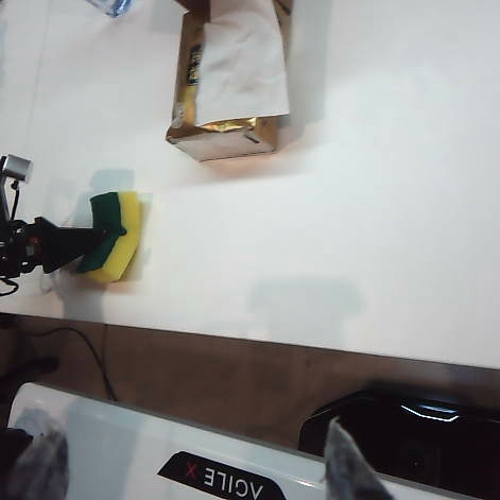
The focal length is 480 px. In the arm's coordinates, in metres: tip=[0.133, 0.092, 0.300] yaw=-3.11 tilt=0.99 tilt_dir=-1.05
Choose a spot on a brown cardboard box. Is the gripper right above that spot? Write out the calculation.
Brown cardboard box: at (245, 136)
Where the gripper would land: (487, 404)
Gap right in the picture: about -0.161 m
Gap up in the picture: about 0.220 m
Picture right, in the arm's axes = (cos(yaw), sin(yaw)) = (cos(-3.11), sin(-3.11)) = (-1.000, -0.032)
Picture up, in the arm's axes = (-sin(yaw), cos(yaw)) = (0.032, -1.000)
Move = gap right * picture right + gap up * picture up = -0.161 * (-1.000, -0.032) + 0.220 * (0.032, -1.000) = (0.168, -0.215) m
Target = tip + move = (0.133, 0.092) + (0.168, -0.215) = (0.301, -0.123) m
Length of the move = sqrt(0.168^2 + (-0.215)^2) = 0.273 m
Lined up (within 0.02 m)? 0.273 >= 0.02, so no
